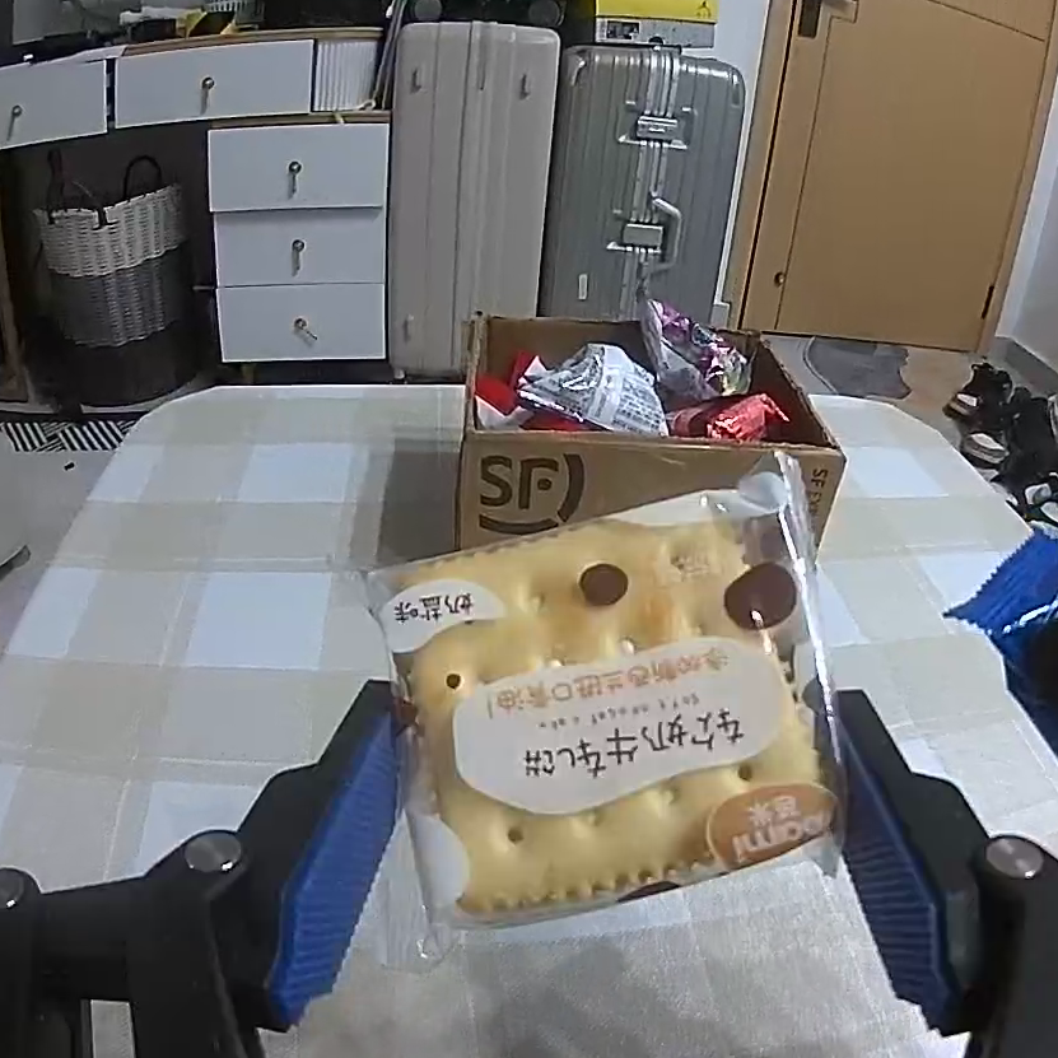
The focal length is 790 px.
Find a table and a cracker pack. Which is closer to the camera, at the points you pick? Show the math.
Table: at (229, 591), depth ≈ 48.1 cm
Cracker pack: at (619, 718), depth ≈ 11.0 cm
Comparison: 11.0 < 48.1
Closer: cracker pack
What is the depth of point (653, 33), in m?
1.556
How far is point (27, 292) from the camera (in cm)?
158.1
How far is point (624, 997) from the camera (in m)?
0.301
